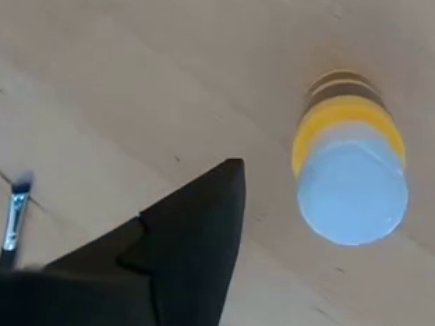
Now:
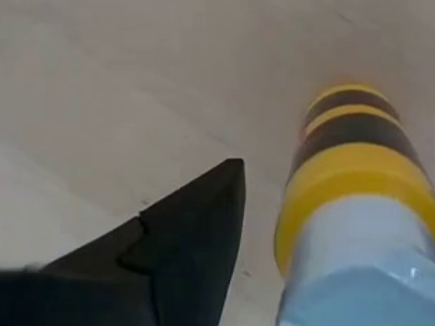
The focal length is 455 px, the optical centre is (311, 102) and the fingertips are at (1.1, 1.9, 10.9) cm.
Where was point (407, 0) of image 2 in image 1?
[387, 5]
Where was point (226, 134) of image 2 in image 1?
[246, 108]
